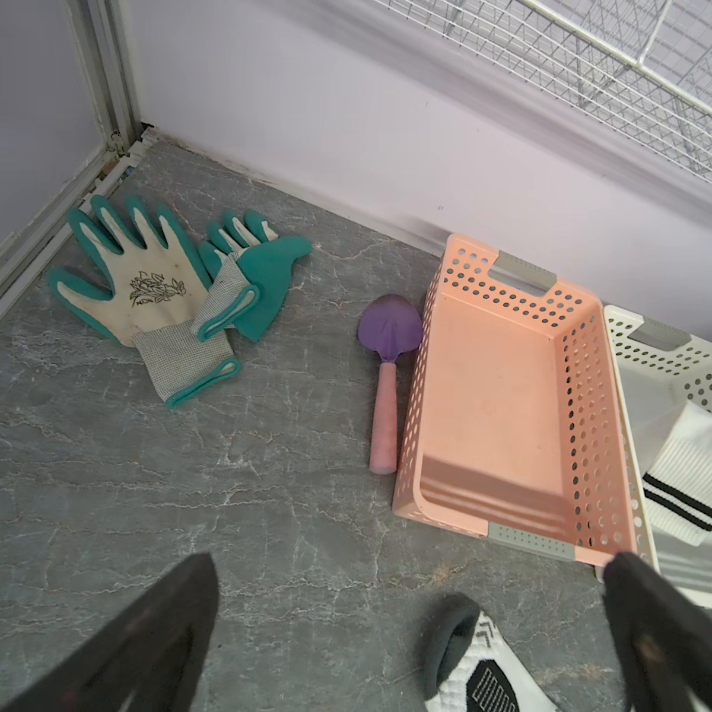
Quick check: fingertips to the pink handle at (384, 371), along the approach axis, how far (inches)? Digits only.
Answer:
11.7
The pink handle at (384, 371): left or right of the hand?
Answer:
left
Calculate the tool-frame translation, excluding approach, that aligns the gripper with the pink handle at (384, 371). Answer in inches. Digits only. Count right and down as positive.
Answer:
(-0.7, 4.5)
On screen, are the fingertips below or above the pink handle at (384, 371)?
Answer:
below
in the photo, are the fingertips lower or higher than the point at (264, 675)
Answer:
higher
